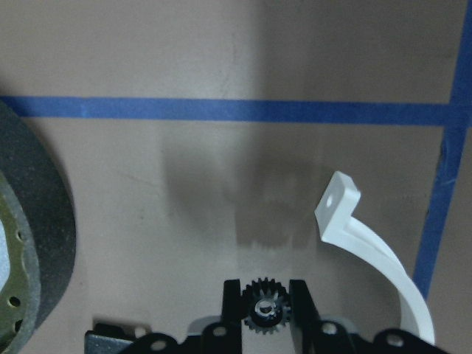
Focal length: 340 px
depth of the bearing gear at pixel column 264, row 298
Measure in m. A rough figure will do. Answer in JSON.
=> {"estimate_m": 0.14}
